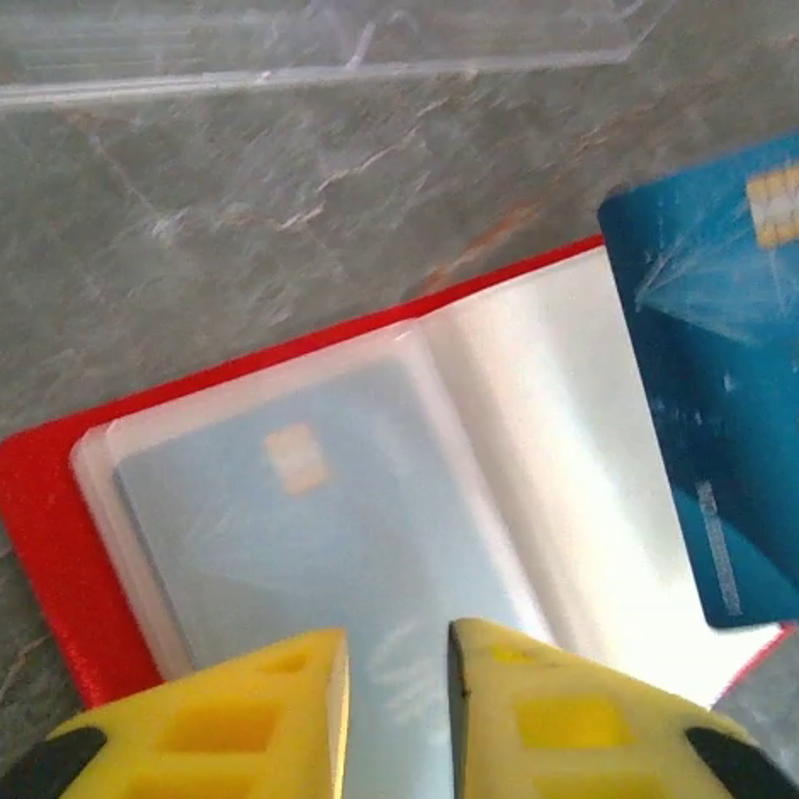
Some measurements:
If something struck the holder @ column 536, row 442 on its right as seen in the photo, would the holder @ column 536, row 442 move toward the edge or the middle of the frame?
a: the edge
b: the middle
b
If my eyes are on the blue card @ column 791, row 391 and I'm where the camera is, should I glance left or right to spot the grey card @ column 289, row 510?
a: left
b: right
a
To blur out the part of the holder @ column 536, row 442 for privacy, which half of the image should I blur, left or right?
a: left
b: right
b
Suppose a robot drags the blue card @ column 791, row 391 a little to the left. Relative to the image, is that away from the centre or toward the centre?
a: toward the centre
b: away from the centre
a
